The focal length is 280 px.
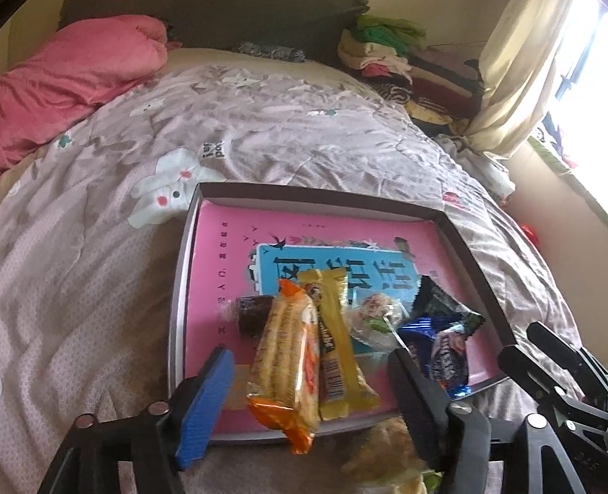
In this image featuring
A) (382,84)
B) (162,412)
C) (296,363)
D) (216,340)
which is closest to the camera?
(162,412)

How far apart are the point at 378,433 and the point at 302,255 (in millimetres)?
172

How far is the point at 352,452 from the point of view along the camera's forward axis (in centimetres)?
13.1

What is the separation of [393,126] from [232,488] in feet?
2.886

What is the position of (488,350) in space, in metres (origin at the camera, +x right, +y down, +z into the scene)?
(0.193, 0.103, 0.229)

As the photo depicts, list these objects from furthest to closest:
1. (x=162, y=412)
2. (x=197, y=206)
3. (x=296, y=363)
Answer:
(x=197, y=206), (x=296, y=363), (x=162, y=412)

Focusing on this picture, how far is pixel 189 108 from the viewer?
460mm

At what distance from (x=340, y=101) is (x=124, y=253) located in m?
0.739

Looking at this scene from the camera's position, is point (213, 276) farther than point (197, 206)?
No

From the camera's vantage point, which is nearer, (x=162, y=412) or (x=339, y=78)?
(x=162, y=412)

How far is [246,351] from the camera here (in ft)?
0.605

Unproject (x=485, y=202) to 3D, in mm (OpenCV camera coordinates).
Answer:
(403, -113, 527)

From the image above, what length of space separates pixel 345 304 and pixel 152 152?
1.041ft

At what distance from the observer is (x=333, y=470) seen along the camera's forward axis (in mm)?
135

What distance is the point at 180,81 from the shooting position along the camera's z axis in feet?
1.977

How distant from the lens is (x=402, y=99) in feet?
4.506

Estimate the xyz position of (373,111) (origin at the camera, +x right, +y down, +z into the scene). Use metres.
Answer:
(0.211, -0.431, 0.787)

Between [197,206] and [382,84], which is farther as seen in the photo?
[382,84]

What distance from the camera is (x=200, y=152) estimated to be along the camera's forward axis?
1.118 ft

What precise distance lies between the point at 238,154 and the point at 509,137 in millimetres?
1638

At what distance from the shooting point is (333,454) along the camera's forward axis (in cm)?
14.3

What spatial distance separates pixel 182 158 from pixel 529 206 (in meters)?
1.856

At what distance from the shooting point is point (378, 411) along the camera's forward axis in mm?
169
